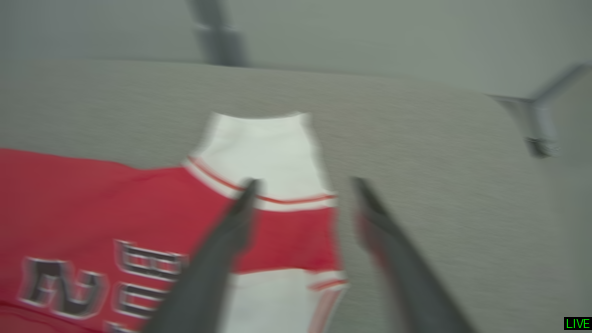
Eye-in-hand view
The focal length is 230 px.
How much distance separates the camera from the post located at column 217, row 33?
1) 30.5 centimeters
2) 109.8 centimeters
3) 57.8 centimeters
3) 57.8 centimeters
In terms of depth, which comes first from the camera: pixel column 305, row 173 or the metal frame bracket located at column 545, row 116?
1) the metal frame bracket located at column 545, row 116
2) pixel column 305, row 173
2) pixel column 305, row 173
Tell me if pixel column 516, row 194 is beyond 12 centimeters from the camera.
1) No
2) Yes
2) Yes
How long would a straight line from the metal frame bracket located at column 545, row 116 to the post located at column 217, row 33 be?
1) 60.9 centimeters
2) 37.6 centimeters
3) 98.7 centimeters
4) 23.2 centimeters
3) 98.7 centimeters
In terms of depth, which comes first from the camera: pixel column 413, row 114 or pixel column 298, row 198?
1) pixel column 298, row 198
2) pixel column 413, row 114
1) pixel column 298, row 198
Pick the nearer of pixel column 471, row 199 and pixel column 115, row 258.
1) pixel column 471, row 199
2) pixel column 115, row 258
2) pixel column 115, row 258
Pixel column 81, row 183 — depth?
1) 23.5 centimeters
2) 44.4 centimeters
1) 23.5 centimeters
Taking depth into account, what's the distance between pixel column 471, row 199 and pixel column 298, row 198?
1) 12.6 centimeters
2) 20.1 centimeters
2) 20.1 centimeters
